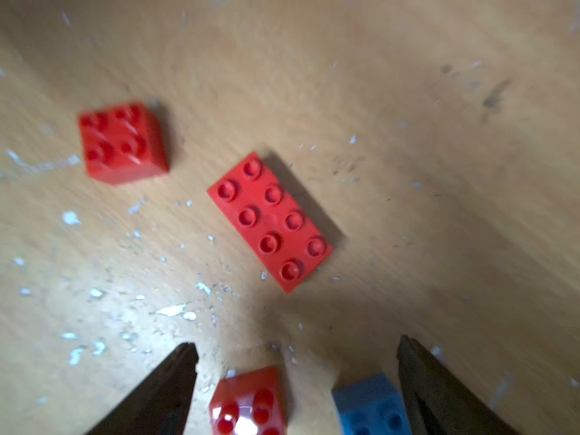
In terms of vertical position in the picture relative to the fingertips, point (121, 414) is further down.
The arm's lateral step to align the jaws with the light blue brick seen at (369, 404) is 0.037 m to the right.
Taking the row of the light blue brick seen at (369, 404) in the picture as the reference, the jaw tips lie above it.
